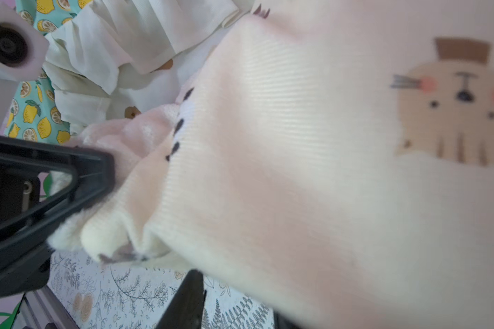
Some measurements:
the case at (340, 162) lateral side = right
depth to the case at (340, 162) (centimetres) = 6.4
